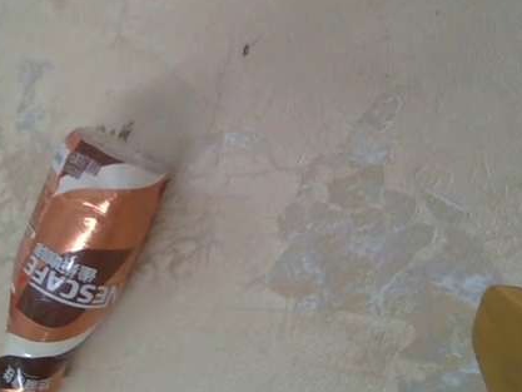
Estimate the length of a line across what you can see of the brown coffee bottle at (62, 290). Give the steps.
True size ≈ 5.1 cm
Edge pixels: (14, 271), (109, 310)
Apparent size = sqrt((109 - 14)^2 + (310 - 271)^2) = 103 px
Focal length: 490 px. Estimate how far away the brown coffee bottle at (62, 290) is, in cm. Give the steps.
Depth = focal length * true size / apparent size = 490 * 5.1 / 103 = 24.3 cm
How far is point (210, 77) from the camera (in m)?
0.297
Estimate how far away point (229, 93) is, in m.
0.289
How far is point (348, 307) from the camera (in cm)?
23.0
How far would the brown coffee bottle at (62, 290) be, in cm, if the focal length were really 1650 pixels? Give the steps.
Depth = focal length * true size / apparent size = 1650 * 5.1 / 103 = 81.7 cm
